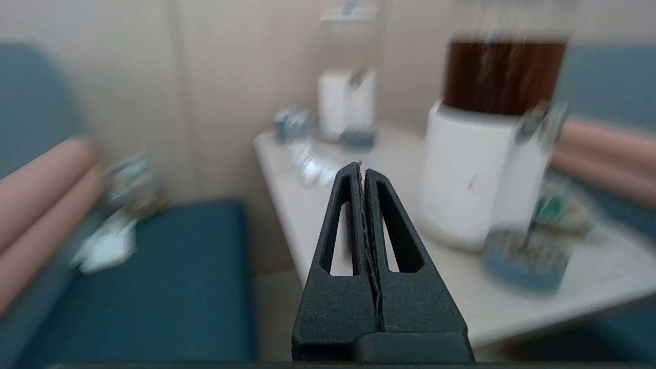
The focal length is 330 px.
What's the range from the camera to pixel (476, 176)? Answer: It's about 1.8 feet away.
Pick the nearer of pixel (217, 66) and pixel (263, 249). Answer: pixel (217, 66)
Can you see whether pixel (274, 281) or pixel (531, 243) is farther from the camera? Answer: It would be pixel (274, 281).
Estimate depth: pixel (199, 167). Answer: Roughly 4.5 feet.
